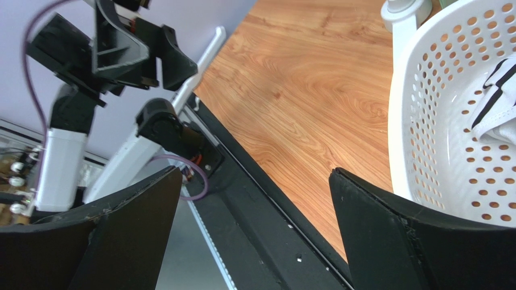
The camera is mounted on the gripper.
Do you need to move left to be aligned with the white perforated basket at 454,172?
Nope
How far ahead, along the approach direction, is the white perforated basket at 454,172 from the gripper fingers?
~5.6 centimetres
